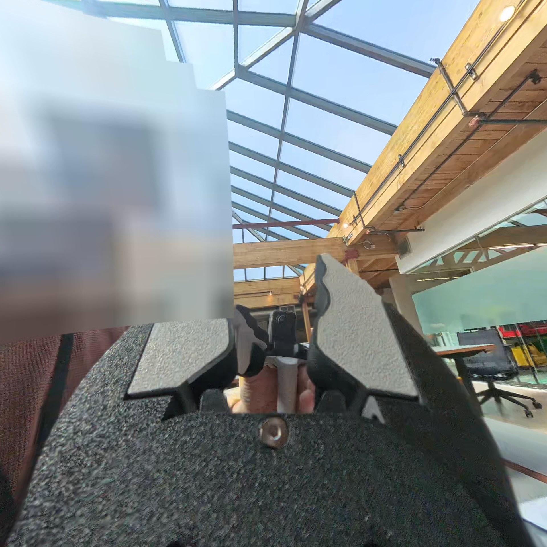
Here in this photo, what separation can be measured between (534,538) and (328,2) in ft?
14.688

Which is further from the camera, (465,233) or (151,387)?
(465,233)

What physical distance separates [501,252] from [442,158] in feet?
5.586

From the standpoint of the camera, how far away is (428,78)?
3001 mm

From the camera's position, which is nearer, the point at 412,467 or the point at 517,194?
the point at 412,467

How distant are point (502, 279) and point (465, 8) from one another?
3.466 m

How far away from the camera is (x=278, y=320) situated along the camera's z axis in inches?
14.61

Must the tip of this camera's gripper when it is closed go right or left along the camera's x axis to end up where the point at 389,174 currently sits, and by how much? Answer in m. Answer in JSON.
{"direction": "right", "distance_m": 1.897}

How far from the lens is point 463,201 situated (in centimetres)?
396.0

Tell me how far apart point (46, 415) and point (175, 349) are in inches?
14.09

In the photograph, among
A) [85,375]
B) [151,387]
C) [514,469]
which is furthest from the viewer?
[514,469]

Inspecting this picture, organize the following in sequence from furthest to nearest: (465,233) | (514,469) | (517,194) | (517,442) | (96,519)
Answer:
(465,233) > (517,194) > (517,442) > (514,469) > (96,519)

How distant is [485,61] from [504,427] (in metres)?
3.438

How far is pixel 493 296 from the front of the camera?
3672 mm

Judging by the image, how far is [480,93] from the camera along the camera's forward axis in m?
2.375

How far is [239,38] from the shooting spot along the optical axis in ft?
11.238

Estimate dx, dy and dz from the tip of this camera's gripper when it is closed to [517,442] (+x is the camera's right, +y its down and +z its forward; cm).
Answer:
(46.1, 32.9, 29.0)

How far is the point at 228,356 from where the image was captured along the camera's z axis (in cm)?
7.0

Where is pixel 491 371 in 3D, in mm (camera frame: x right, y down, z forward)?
(2569, 1154, 2707)

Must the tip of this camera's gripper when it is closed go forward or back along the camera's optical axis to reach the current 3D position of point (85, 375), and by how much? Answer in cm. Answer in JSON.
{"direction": "forward", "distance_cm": 18.5}

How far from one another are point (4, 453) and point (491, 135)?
4964 millimetres

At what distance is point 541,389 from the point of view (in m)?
3.220

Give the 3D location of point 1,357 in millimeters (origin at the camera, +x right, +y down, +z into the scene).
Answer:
(-302, 94, 255)

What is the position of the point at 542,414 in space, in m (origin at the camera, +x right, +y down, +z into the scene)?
(2.764, 1.451, 2.355)

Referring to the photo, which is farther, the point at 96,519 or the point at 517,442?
the point at 517,442

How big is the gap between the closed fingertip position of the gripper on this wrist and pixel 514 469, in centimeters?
53.4

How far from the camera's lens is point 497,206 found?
3452mm
